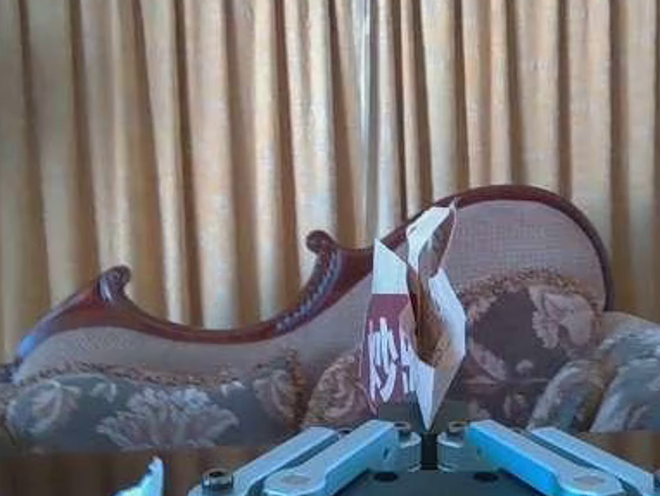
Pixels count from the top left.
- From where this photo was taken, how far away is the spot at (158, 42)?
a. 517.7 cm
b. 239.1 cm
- b
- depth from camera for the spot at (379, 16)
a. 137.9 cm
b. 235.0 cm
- b
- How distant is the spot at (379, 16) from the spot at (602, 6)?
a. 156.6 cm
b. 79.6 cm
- b
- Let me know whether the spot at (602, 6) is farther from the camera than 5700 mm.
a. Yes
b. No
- b
